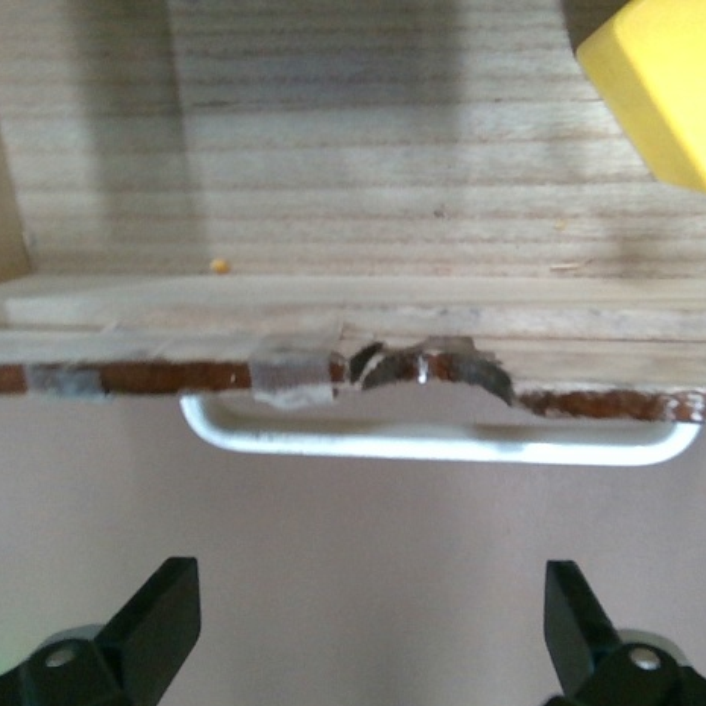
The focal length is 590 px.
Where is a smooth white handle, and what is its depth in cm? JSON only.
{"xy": [577, 444], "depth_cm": 19.0}
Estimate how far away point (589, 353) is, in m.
0.153
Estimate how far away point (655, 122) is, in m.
0.142
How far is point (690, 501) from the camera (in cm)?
35.3
